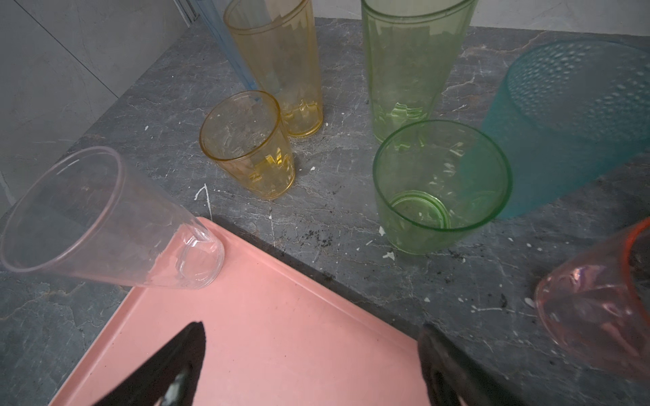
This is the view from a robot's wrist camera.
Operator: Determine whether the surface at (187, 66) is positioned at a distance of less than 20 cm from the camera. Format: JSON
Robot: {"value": false}
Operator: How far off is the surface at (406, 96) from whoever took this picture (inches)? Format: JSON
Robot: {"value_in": 8.0}
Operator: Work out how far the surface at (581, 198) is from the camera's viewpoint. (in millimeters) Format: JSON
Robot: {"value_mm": 207}
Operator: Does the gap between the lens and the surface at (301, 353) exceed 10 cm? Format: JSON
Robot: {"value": true}
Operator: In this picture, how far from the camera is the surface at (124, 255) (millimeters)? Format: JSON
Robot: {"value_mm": 148}
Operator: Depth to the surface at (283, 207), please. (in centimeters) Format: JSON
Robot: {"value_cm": 27.3}
